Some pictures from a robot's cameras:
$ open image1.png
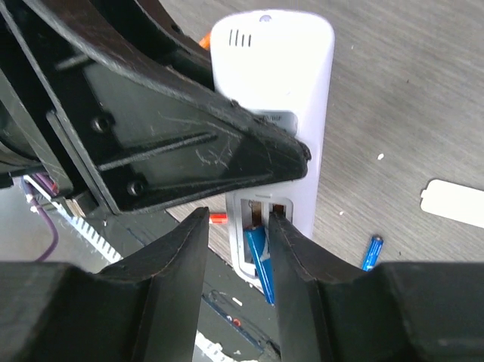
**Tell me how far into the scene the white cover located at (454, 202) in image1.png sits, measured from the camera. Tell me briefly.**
About 23.7 cm from the camera.

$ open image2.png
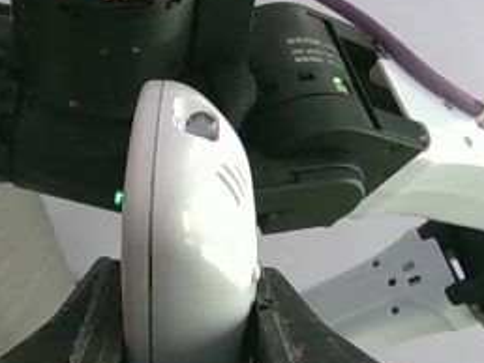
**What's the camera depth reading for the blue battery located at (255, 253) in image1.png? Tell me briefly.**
Estimated at 14.4 cm.

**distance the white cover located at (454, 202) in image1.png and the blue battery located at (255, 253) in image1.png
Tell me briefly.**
My estimate is 18.9 cm.

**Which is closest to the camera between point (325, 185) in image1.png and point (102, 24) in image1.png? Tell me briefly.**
It's point (102, 24) in image1.png.

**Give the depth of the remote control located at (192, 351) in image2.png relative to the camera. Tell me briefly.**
10.4 cm, roughly.

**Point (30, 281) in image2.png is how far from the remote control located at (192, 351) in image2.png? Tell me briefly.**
Looks like 60.7 cm.

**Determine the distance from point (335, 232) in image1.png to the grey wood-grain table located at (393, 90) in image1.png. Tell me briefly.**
The distance is about 13.5 cm.

